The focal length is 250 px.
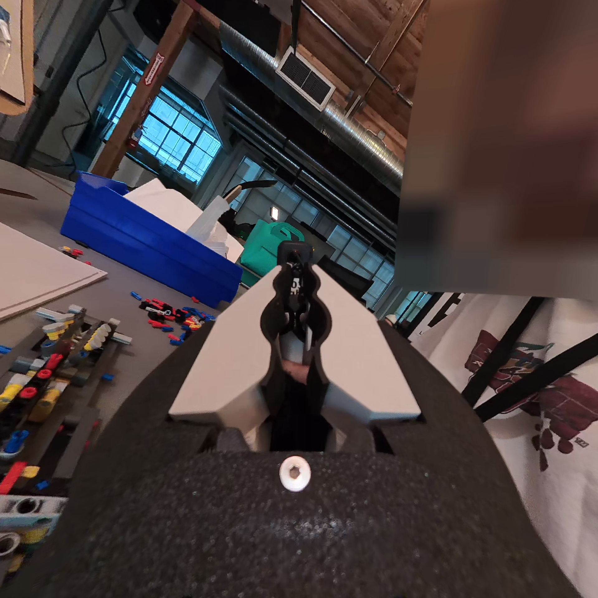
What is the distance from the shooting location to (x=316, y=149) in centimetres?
471.7

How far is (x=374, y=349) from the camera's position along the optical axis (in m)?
0.084

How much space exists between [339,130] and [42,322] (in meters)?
3.926

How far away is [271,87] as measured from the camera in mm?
3284

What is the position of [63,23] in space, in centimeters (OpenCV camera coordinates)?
(-315.1, -367.9, 335.0)

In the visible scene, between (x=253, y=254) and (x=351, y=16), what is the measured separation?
10.428 ft

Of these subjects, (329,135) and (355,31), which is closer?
(355,31)

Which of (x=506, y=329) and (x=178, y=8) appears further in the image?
(x=178, y=8)

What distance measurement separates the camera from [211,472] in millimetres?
50

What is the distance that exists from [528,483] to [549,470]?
0.019 meters

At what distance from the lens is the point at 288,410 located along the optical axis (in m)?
0.238

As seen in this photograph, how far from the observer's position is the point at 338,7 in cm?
266.5

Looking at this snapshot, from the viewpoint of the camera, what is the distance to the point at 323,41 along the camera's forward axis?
3100mm

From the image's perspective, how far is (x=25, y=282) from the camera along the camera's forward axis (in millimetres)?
248

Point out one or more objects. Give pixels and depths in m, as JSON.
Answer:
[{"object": "grey bench", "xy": [135, 362], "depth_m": 0.247}, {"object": "blue plastic bin", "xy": [145, 239], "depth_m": 0.423}]

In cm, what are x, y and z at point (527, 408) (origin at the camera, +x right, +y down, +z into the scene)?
(19.7, 9.5, 21.7)

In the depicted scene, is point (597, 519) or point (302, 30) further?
point (302, 30)

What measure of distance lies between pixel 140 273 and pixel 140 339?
0.208 m
